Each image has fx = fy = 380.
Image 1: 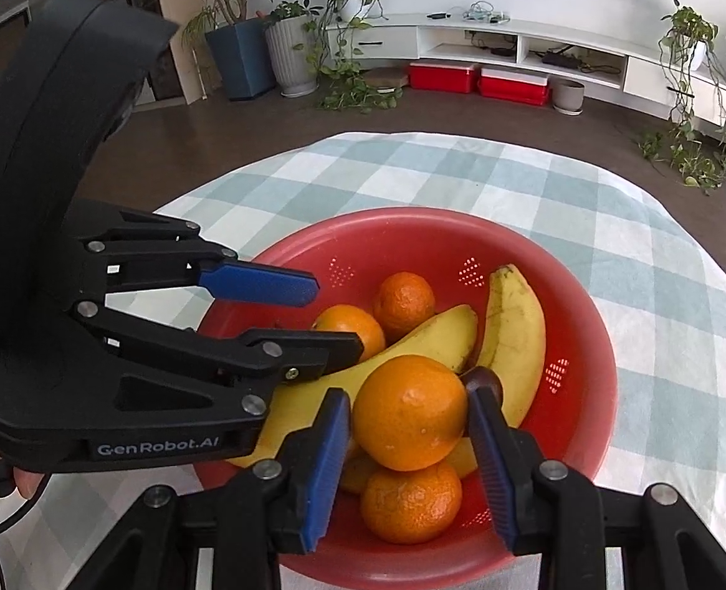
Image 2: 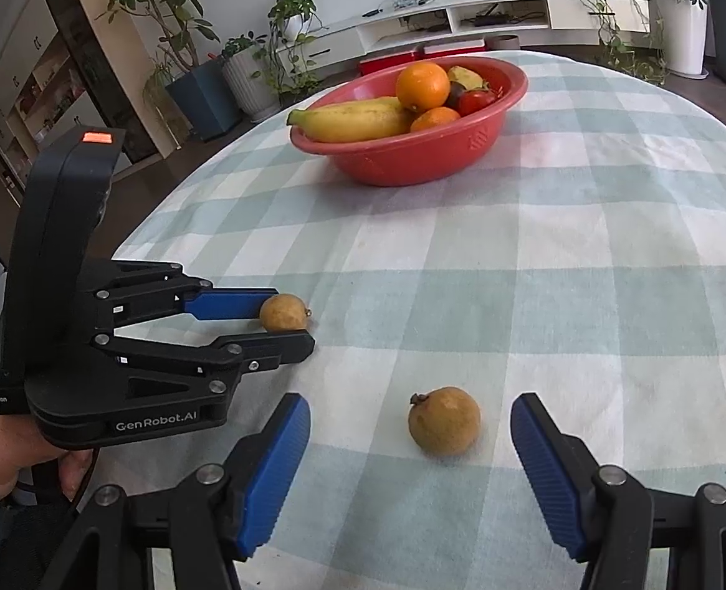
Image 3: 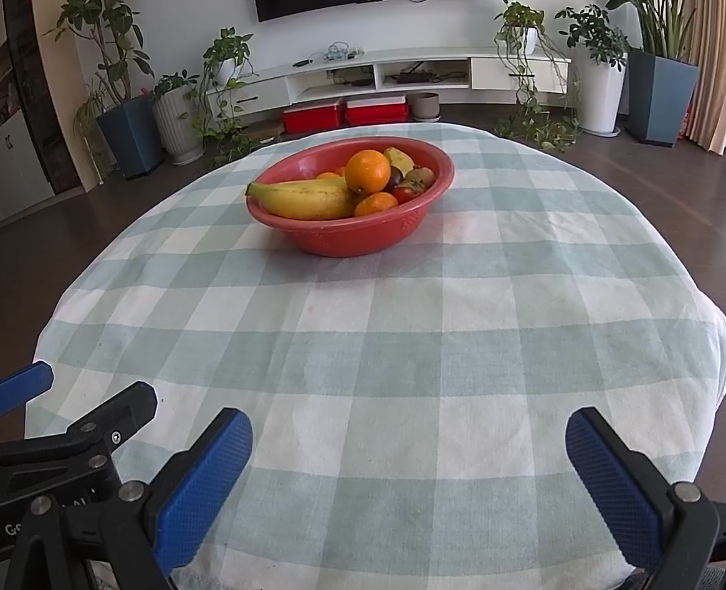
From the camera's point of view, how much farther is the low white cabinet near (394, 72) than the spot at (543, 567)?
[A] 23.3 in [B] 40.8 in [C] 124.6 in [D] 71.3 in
D
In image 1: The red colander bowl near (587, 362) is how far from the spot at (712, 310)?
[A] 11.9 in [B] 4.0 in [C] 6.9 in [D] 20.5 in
C
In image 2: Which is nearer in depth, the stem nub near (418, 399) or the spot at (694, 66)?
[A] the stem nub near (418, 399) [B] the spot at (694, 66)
A
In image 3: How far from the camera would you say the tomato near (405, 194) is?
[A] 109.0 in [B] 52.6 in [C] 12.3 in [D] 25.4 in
C
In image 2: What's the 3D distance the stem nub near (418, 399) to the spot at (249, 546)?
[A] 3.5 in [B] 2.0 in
A
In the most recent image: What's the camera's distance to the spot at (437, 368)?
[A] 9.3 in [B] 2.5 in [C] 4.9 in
A
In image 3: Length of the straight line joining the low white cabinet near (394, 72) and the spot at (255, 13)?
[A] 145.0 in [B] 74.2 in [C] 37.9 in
C
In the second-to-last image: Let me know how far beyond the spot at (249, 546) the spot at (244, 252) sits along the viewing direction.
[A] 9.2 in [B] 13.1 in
A
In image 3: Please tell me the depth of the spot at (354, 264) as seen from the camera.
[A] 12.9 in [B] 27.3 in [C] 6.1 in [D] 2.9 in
A
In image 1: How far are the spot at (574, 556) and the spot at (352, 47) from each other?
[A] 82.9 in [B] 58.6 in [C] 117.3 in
A
